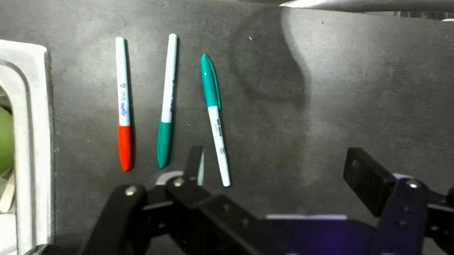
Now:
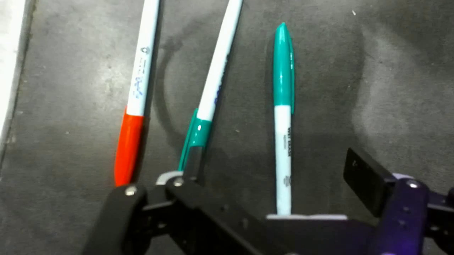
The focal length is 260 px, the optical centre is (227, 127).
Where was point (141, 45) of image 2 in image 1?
[120, 82]
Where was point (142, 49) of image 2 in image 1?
[121, 85]
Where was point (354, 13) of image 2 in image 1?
[250, 38]
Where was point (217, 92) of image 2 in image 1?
[171, 104]
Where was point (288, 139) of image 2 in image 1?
[218, 126]
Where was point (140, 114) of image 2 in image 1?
[128, 124]
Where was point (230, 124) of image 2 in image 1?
[184, 121]
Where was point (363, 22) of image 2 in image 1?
[257, 43]
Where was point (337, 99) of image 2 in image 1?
[248, 96]
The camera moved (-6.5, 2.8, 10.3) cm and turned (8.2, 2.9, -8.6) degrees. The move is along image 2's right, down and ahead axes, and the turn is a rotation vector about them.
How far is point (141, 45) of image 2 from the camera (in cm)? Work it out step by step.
In image 1: (120, 82)
Lens distortion: small
Corrected for the turn = (120, 82) rotated by (-8.2, -2.9, 8.6) degrees = (112, 103)
Disparity in y = 103 − 45 = 58 px
Pixels from centre = 103 − 127 = -24 px
Depth = (focal length × move down − pixels from centre × move ahead) ÷ disparity = (260 × 2.8 − (-24) × 10.3) ÷ 58 = (728 − (-247.2)) ÷ 58 = 975.2 ÷ 58 = 16.8 cm
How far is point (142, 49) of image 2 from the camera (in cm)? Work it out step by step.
In image 1: (121, 85)
Lens distortion: small
Corrected for the turn = (121, 85) rotated by (-8.2, -2.9, 8.6) degrees = (112, 106)
Disparity in y = 106 − 49 = 57 px
Pixels from centre = 106 − 127 = -21 px
Depth = (focal length × move down − pixels from centre × move ahead) ÷ disparity = (260 × 2.8 − (-21) × 10.3) ÷ 57 = (728 − (-216.3)) ÷ 57 = 944.3 ÷ 57 = 16.6 cm
